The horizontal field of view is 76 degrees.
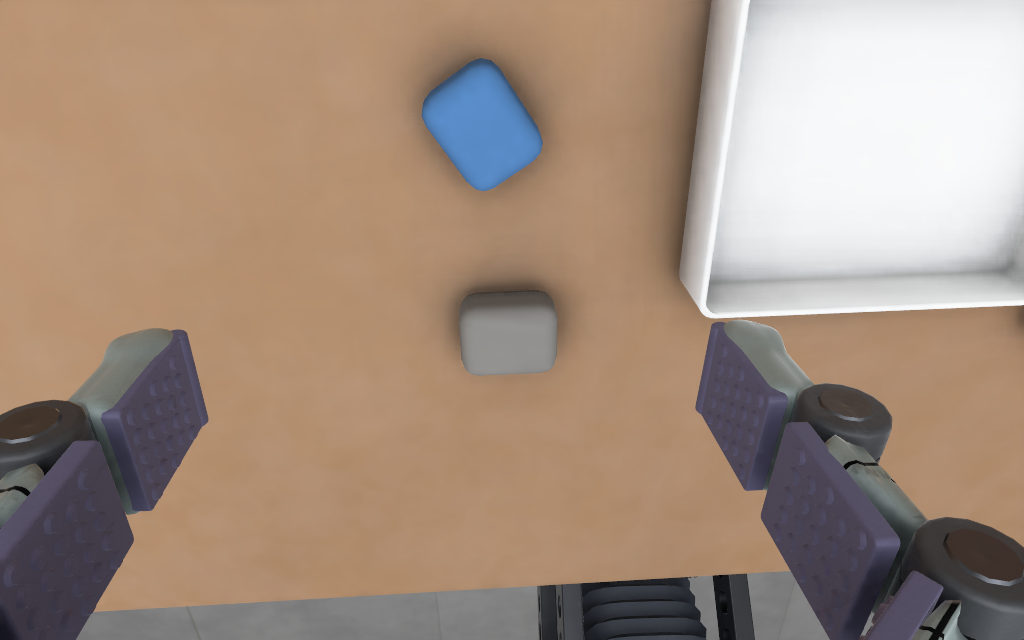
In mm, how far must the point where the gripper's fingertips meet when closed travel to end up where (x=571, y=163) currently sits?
162

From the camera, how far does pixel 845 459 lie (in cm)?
9.9

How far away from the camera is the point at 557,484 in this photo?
14.42 inches

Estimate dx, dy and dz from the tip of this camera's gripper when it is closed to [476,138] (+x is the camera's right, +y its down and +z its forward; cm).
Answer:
(-0.2, -7.8, 10.5)

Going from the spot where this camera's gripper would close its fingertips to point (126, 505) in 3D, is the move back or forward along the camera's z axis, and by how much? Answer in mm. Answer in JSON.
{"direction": "back", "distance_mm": 25}

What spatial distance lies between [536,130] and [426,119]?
0.042 meters

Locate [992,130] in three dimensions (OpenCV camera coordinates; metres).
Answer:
(0.204, -0.081, 0.277)

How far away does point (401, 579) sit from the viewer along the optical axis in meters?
0.397

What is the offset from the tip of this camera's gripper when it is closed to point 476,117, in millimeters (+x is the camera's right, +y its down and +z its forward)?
(-2, -85, 101)

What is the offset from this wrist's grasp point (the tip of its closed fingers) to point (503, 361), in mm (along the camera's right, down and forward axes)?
(8, 8, 153)

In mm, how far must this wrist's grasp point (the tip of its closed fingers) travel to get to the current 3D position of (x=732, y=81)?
159

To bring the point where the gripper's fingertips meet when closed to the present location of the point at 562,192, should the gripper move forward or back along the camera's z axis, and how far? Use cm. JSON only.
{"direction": "forward", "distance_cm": 14.4}

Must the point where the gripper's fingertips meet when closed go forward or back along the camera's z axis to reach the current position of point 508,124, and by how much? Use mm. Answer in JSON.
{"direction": "forward", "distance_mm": 103}

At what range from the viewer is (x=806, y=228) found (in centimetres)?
29.5

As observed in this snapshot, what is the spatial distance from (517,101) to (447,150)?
0.032 metres

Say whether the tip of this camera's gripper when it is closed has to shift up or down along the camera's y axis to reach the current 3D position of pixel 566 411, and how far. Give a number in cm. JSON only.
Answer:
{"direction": "down", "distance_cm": 3.8}

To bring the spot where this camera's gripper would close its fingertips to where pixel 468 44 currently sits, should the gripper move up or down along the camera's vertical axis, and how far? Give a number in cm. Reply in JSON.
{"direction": "up", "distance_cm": 11.7}

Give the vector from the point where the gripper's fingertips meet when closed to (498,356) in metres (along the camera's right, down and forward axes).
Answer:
(0.006, 0.006, 0.152)

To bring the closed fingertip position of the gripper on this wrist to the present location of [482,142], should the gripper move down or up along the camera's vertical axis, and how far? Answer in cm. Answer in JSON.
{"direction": "up", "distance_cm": 7.7}

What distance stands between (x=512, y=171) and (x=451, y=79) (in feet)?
0.133
